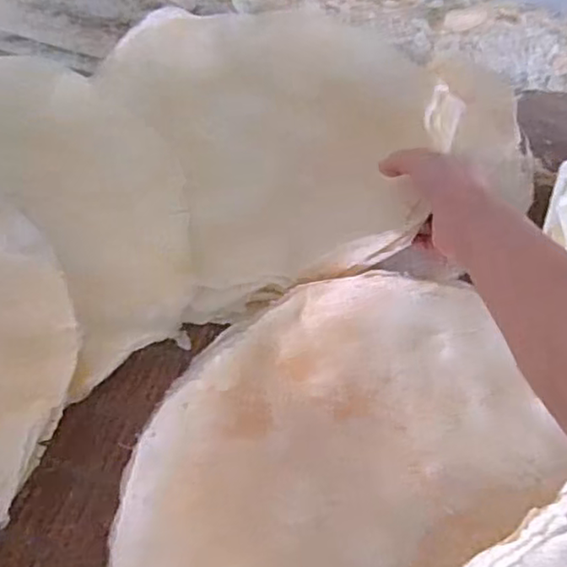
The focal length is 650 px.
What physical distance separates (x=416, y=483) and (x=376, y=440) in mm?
38

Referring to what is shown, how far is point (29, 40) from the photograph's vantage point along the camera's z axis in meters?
0.672

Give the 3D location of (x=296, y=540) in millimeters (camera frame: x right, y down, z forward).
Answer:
(8, 158, 400)

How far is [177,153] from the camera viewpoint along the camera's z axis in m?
0.563

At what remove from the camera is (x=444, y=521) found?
0.409 metres

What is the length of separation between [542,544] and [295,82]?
446 millimetres

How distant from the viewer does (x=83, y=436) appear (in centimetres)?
44.4

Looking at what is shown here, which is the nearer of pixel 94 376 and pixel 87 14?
pixel 94 376

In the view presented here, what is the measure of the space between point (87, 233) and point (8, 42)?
0.901 ft

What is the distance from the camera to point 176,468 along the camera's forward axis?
0.417 meters

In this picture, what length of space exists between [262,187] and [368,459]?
0.246 m

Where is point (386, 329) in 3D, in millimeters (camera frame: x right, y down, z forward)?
(76, 34, 476)

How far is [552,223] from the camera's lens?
51.8cm

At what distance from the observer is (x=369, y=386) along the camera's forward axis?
456 mm

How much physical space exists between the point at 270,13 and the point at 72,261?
0.361 meters

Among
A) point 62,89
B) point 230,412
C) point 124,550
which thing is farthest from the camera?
point 62,89

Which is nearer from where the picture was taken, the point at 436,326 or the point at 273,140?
the point at 436,326

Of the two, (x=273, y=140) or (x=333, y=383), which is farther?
(x=273, y=140)

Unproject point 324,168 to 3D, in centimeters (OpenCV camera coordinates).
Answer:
(3.6, -10.1, 56.7)

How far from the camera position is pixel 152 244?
522 mm

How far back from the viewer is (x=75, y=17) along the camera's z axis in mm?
692

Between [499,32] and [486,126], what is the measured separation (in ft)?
0.490

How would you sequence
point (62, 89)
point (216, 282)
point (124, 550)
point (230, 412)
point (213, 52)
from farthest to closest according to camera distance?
point (213, 52) → point (62, 89) → point (216, 282) → point (230, 412) → point (124, 550)
